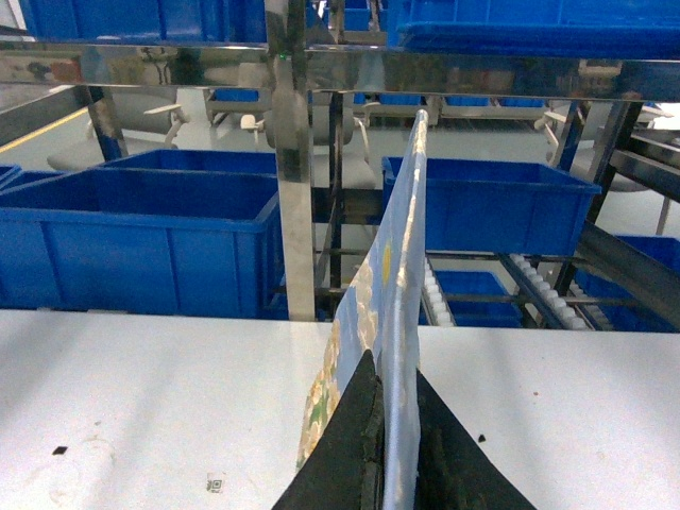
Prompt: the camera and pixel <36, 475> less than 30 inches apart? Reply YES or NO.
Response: YES.

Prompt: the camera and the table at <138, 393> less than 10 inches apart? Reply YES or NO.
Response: NO.

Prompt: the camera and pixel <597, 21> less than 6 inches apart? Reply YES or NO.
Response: NO.

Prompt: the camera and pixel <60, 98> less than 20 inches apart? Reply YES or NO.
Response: NO.

